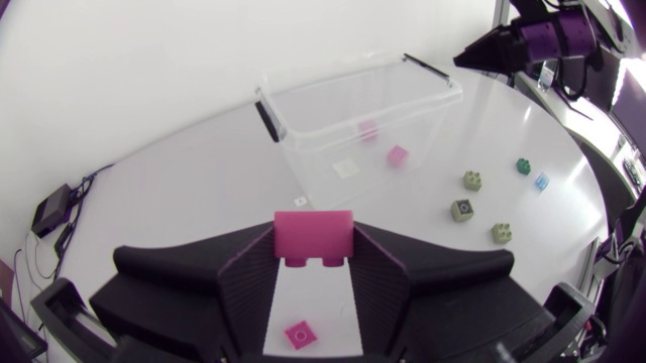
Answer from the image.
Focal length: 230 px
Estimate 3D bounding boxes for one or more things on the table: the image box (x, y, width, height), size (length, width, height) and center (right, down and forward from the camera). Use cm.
olive green toy brick: [451, 200, 23, 22]; [3.6, 3.2, 2.2]; [23.4, 5.6, 33.5] cm

